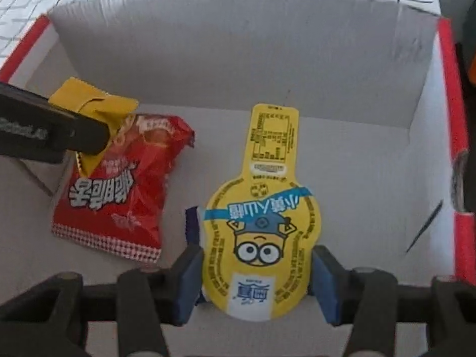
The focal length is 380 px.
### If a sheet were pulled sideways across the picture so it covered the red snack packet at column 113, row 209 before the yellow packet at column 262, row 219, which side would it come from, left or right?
Left

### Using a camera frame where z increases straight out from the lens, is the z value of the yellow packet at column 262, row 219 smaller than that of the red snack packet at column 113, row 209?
Yes

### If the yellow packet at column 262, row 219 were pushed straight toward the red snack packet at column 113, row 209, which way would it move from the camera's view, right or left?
Left

